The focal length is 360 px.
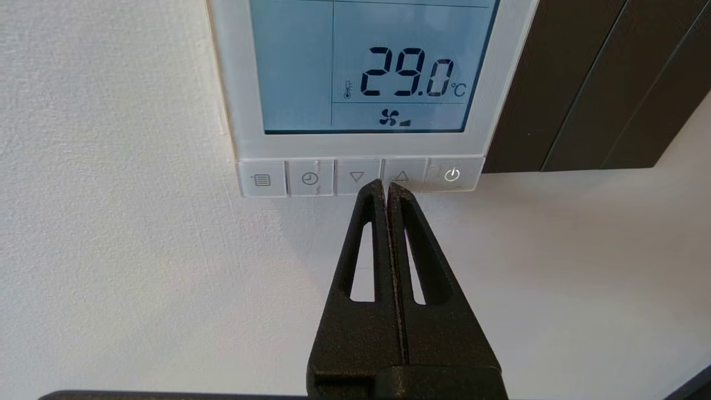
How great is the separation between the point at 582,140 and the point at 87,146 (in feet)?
0.585

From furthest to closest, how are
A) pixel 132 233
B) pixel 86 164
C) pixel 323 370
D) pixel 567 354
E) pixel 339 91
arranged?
1. pixel 567 354
2. pixel 132 233
3. pixel 86 164
4. pixel 339 91
5. pixel 323 370

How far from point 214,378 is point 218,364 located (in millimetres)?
15

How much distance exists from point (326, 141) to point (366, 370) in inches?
2.73

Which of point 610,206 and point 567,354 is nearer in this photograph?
point 610,206

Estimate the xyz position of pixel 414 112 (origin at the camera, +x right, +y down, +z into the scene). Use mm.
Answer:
(18, -29, 112)

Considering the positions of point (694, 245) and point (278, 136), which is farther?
point (694, 245)

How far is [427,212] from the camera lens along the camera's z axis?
0.162m

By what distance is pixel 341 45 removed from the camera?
0.313ft

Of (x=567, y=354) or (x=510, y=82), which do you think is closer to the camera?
(x=510, y=82)

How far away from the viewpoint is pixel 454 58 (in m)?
0.102

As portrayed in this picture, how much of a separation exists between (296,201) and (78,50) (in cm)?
8.4

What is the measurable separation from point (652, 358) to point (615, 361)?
3.8cm

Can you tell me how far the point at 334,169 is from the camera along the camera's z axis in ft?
0.394

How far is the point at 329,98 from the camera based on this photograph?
104 millimetres

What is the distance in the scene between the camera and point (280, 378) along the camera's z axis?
0.237 m

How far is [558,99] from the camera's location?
0.399 feet

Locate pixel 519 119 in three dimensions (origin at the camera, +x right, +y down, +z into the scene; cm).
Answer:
(5.7, -3.0, 12.5)

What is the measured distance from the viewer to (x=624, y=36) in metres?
0.110

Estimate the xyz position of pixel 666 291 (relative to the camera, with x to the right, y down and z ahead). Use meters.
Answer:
(0.208, 0.057, 0.238)

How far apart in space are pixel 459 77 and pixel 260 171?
0.069 m

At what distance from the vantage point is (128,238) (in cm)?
15.0

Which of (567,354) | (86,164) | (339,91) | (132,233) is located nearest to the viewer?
(339,91)
